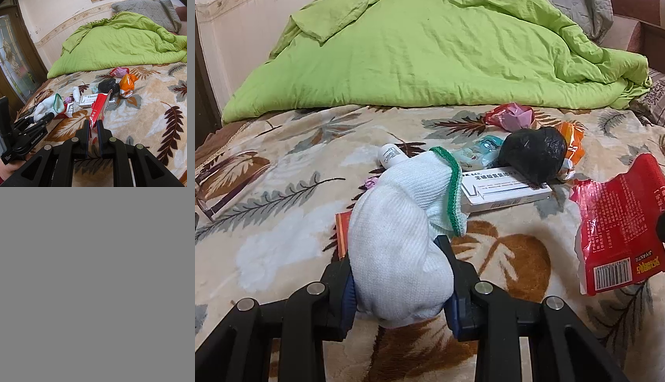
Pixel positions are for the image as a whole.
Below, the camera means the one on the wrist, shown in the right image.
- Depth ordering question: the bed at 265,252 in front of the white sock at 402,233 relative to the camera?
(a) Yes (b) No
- (b) No
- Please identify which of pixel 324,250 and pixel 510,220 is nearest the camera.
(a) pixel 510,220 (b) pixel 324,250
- (b) pixel 324,250
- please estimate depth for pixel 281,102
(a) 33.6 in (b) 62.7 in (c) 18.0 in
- (c) 18.0 in
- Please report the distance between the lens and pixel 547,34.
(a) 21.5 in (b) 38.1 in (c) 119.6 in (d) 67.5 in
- (a) 21.5 in
